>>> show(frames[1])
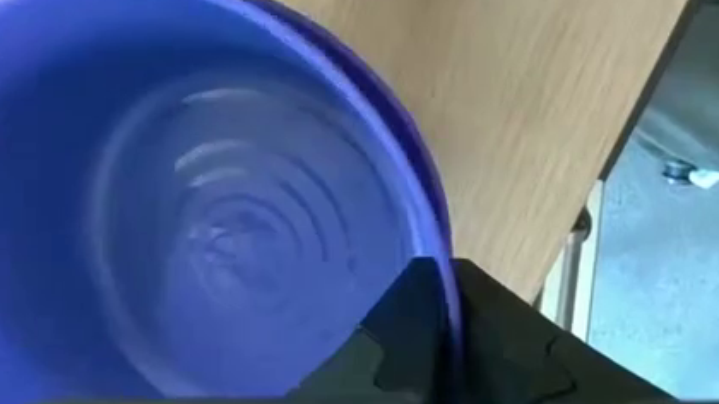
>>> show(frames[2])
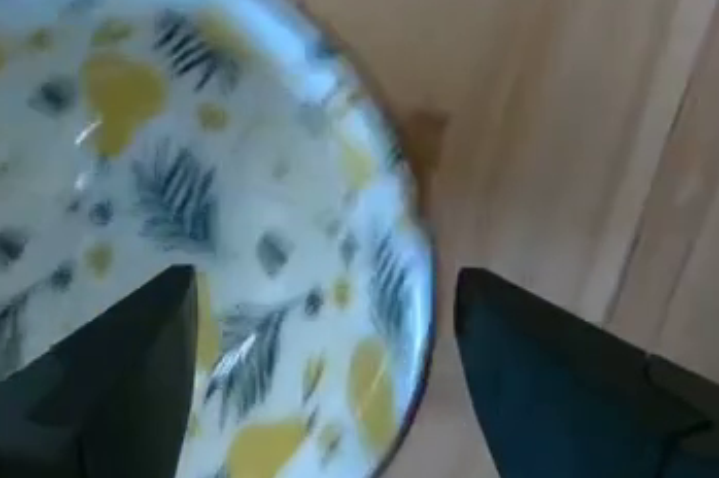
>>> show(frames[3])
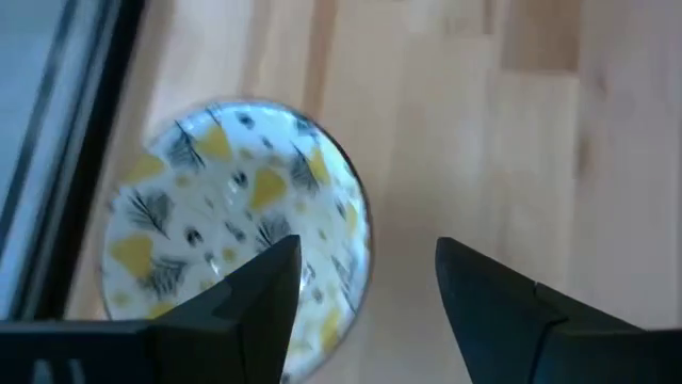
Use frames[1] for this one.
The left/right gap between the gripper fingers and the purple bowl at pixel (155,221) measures 74 mm left.
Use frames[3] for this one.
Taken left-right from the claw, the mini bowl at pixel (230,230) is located 70 mm left.
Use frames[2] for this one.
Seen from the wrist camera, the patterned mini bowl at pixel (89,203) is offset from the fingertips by 54 mm left.
